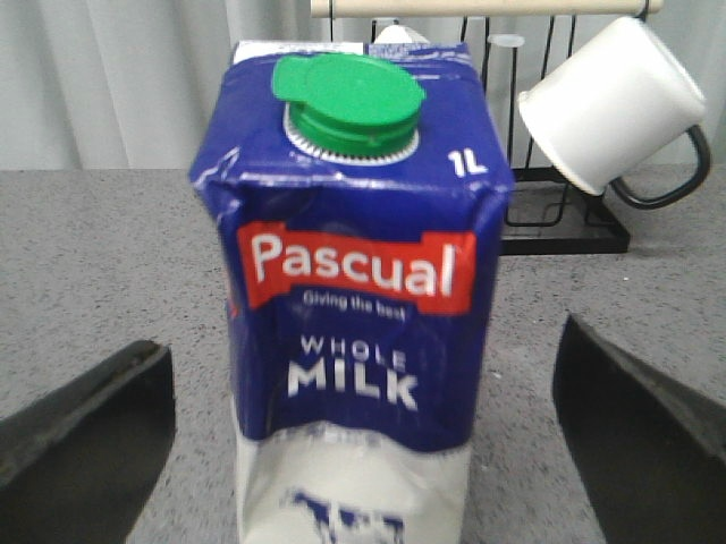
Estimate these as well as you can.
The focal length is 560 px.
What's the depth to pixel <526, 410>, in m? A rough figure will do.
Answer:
approximately 0.30 m
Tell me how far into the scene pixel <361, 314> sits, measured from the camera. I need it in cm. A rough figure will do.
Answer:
approximately 14 cm
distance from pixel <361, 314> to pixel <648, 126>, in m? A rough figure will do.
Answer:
approximately 0.30 m
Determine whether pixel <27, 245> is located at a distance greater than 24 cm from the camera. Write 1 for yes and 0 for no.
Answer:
1
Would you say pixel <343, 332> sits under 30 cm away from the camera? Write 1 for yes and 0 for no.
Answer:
1
